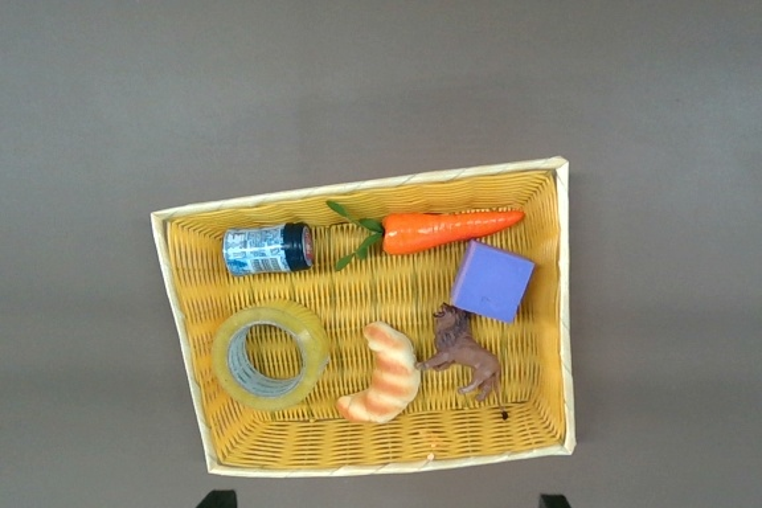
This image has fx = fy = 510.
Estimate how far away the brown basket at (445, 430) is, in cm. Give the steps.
Actual span ~ 38.7 cm
Edge pixels: (182, 351), (567, 305)
Apparent span = sqrt((567 - 182)**2 + (351 - 305)**2) = 388 px
Distance = focal length * actual span / apparent span = 510 * 38.7 / 388 = 50.9 cm
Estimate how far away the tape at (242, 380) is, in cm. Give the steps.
Actual span ~ 11.9 cm
Edge pixels: (215, 370), (328, 344)
Apparent span = sqrt((328 - 215)**2 + (370 - 344)**2) = 116 px
Distance = focal length * actual span / apparent span = 510 * 11.9 / 116 = 52.3 cm
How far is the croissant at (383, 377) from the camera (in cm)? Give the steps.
Actual span ~ 10.4 cm
Edge pixels: (367, 421), (400, 334)
Apparent span = sqrt((400 - 367)**2 + (421 - 334)**2) = 93 px
Distance = focal length * actual span / apparent span = 510 * 10.4 / 93 = 57.0 cm
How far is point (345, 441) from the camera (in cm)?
56.5
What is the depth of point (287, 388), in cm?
54.0
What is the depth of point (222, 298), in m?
0.561
